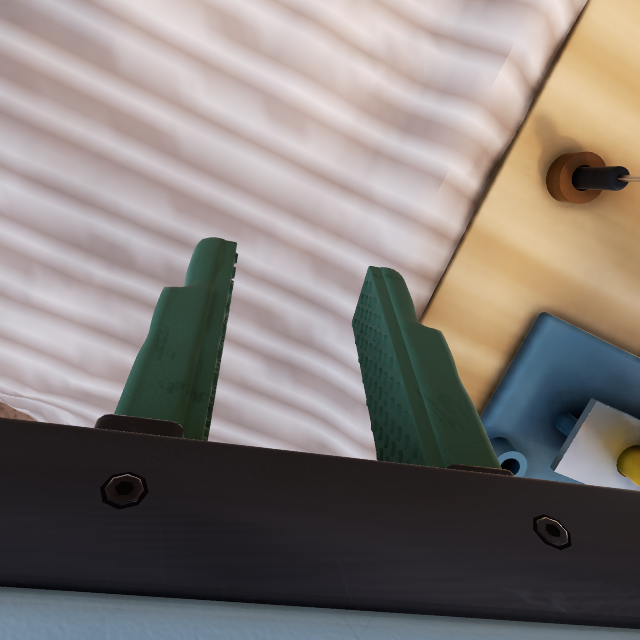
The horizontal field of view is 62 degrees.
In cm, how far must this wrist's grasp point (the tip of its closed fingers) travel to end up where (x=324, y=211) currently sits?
16.0

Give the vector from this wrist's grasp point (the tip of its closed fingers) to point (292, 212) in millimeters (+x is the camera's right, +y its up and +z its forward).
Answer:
(-9, 51, 153)

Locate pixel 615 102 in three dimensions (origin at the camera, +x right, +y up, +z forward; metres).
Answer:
(0.166, 0.122, 0.300)

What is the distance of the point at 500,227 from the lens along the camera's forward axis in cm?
31.1

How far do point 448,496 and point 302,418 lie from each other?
0.923ft

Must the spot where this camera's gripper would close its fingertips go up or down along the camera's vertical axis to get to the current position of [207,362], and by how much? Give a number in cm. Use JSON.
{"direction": "down", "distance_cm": 1.8}

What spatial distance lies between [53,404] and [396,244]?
0.23 m

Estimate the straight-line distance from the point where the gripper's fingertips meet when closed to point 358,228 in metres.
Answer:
0.16

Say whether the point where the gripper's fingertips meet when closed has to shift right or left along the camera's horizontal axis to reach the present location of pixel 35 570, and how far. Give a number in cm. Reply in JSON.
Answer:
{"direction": "left", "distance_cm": 1.9}

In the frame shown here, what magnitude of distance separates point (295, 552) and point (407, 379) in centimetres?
5.8

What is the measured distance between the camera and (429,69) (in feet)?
0.95

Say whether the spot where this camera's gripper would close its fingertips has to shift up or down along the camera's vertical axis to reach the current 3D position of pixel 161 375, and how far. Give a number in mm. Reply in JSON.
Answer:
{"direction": "down", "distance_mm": 20}

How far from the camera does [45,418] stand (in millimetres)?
357

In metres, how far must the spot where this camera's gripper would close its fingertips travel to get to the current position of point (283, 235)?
0.16

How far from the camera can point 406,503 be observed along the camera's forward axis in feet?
0.21

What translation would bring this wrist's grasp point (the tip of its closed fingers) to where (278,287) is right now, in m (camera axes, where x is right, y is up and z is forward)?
(-0.018, 0.009, 0.163)

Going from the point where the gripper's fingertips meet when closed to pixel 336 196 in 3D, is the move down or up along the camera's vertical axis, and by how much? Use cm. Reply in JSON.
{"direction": "up", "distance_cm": 6.0}

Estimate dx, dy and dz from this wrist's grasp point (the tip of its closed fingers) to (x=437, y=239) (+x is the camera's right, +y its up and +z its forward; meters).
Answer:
(0.073, 0.035, 0.148)

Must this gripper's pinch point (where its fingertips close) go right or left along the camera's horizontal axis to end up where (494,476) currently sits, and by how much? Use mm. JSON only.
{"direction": "right", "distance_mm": 30}

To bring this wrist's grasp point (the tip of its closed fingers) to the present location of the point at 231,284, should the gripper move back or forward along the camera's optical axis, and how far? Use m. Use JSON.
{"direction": "back", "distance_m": 0.026}
